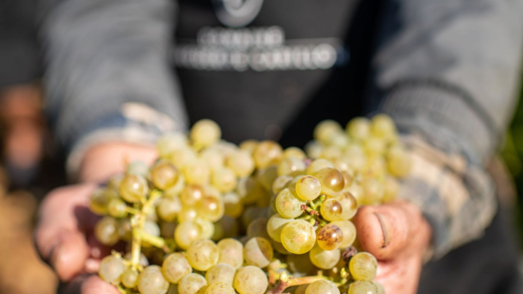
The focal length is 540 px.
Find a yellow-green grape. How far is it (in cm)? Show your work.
Location: (298, 236)
Opposite edges: (281, 232), (315, 240)
Span in pixels = √((315 - 281)² + (240 - 232)²) = 35 px
True span ≈ 1.4 cm
Depth = focal length · true span / span in pixels = 540 · 1.4 / 35 = 21.6 cm
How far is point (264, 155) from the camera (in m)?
0.278
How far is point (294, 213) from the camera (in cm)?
22.1
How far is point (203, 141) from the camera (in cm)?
30.2
